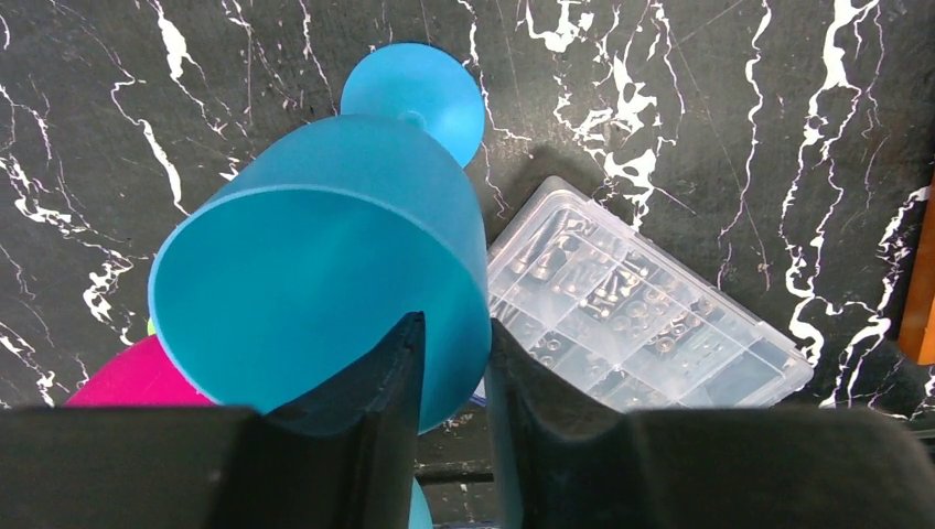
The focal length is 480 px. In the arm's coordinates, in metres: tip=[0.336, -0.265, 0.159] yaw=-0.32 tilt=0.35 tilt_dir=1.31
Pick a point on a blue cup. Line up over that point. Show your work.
Blue cup: pixel (335, 243)
Going straight down, the gripper lands at: (451, 325)
Offset right in the image ≈ -0.043 m
Offset up in the image ≈ 0.011 m
Image right, in the arm's axes = (cos(yaw), sin(yaw)) = (cos(-0.32), sin(-0.32)) = (0.949, -0.315)
Image up, in the arm's axes = (-sin(yaw), cos(yaw)) = (0.315, 0.949)
Move = offset right × image right + offset up × image up = -0.043 × (0.949, -0.315) + 0.011 × (0.315, 0.949) = (-0.037, 0.024) m
New position = tip + move = (0.336, -0.265) + (-0.037, 0.024) = (0.299, -0.241) m
Distance to move = √((-0.037)² + 0.024²) = 0.044 m
Lined up already (within 0.02 m)? 0.044 ≥ 0.02, so no
